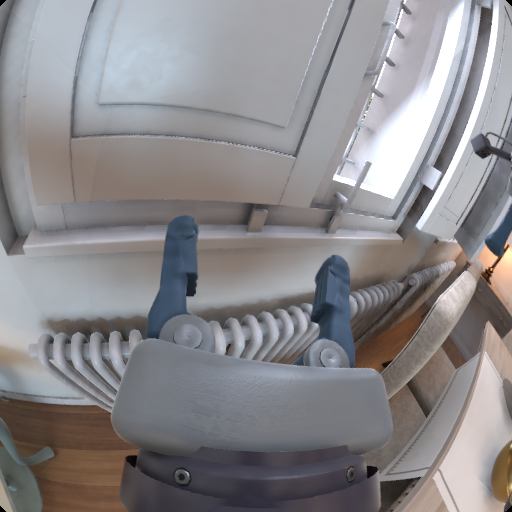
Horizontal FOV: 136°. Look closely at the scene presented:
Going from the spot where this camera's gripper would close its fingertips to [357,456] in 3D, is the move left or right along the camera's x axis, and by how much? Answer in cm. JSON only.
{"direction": "right", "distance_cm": 2.1}

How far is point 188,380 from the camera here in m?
0.039

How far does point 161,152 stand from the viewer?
7.08 inches

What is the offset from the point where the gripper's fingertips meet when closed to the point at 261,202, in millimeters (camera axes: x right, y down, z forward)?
(4, -65, 147)

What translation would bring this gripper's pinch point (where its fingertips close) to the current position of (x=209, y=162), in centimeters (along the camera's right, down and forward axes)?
(-5.2, -9.4, 8.5)

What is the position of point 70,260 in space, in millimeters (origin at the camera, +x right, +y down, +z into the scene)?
(-276, 7, 237)

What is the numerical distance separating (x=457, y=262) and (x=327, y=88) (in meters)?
2.820

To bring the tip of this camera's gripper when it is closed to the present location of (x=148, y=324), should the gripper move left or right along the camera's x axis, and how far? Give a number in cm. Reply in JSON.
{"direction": "left", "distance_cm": 3.9}

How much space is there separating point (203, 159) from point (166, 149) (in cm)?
4.0

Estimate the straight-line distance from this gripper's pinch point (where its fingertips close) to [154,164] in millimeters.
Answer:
150

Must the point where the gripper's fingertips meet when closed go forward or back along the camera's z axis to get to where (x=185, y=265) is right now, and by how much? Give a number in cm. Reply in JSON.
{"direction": "back", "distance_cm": 3.7}

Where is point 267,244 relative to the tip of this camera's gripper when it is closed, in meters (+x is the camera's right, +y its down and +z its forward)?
(0.016, -0.016, 0.239)

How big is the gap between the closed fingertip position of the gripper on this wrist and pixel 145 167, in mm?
154

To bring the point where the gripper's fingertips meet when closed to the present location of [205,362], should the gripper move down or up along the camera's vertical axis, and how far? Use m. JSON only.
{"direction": "down", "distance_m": 0.027}

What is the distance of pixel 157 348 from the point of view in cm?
4.2

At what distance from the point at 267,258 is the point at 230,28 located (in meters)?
0.362

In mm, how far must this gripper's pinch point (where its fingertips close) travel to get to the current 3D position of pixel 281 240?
250

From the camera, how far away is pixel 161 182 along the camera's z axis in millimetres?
201

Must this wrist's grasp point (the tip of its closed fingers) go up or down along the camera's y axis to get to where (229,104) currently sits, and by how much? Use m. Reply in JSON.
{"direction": "up", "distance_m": 0.144}

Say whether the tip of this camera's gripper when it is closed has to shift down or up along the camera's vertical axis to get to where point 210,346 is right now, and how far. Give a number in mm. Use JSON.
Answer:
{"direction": "down", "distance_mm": 31}
